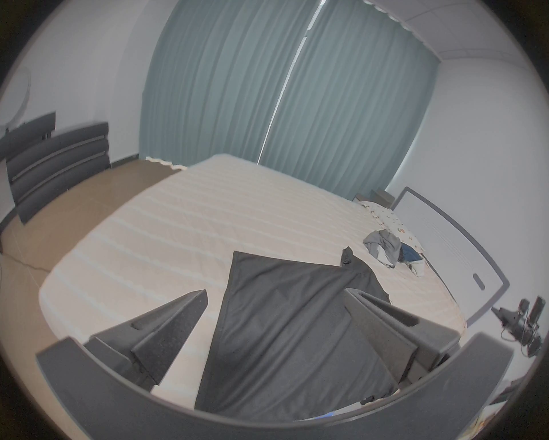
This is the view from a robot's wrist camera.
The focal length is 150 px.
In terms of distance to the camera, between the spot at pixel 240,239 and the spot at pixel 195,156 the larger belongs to the spot at pixel 195,156.
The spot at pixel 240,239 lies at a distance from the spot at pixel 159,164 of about one hundred ninety-four centimetres.
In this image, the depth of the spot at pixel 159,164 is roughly one hundred fifty-seven centimetres.
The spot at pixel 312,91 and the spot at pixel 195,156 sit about one hundred forty-seven centimetres from each other.
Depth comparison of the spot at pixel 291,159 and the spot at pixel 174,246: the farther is the spot at pixel 291,159.
